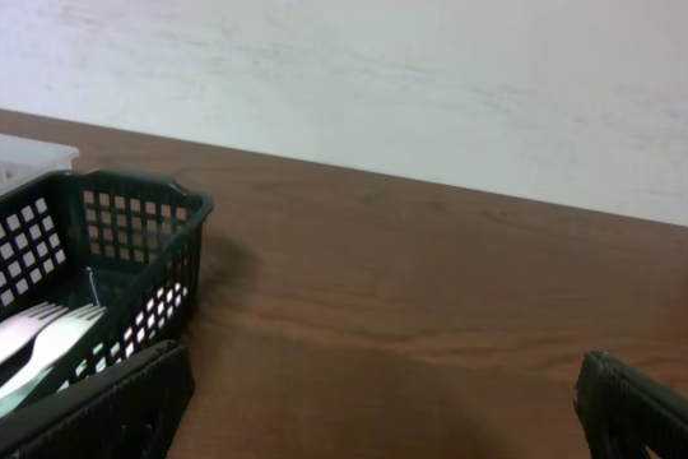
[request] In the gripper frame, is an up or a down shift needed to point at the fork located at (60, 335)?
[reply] down
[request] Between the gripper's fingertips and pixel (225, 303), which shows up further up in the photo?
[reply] pixel (225, 303)
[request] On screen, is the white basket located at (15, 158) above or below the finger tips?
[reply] above
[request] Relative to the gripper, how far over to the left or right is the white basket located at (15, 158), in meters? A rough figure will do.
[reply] 0.29 left
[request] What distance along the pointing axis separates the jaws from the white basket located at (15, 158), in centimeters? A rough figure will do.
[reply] 25
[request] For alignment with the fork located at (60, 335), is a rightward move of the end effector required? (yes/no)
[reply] no
